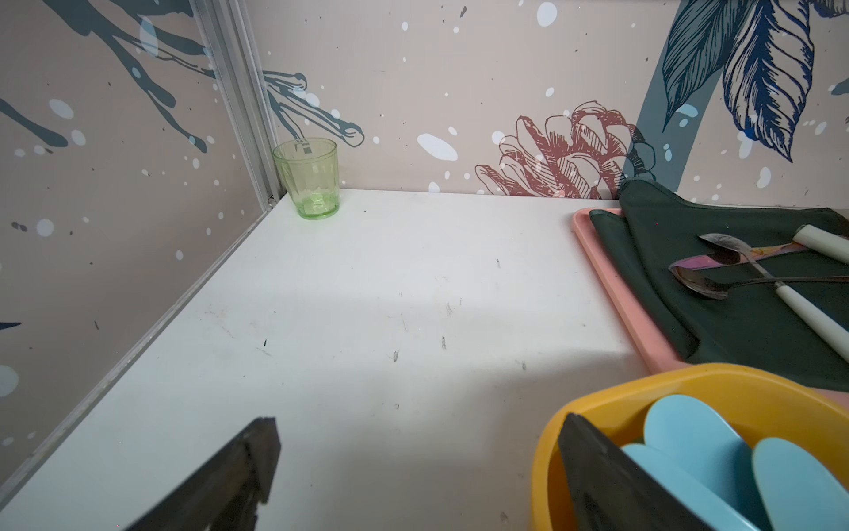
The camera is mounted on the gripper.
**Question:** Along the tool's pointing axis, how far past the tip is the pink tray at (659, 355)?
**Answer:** To be level with the pink tray at (659, 355), the gripper must still advance 0.109 metres.

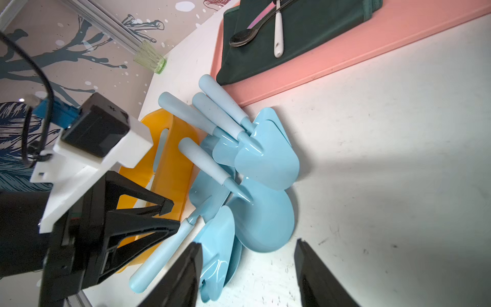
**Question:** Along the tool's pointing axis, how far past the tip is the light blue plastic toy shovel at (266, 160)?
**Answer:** To be level with the light blue plastic toy shovel at (266, 160), the gripper must still advance 0.118 metres.

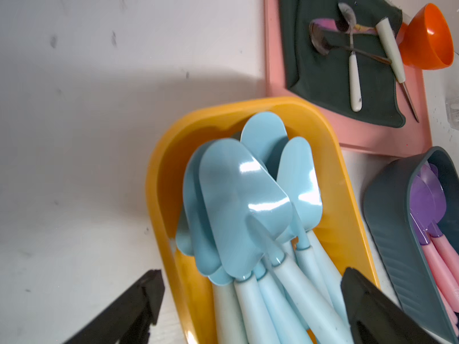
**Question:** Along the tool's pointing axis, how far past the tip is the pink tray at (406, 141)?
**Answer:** To be level with the pink tray at (406, 141), the gripper must still advance 0.284 metres.

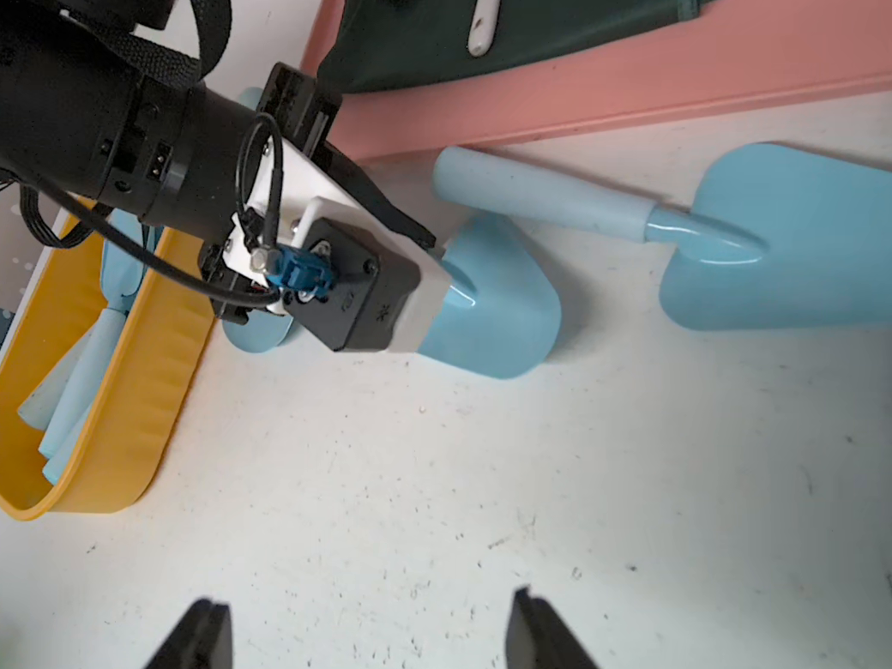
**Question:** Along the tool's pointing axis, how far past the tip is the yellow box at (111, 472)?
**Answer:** To be level with the yellow box at (111, 472), the gripper must still advance 0.209 metres.

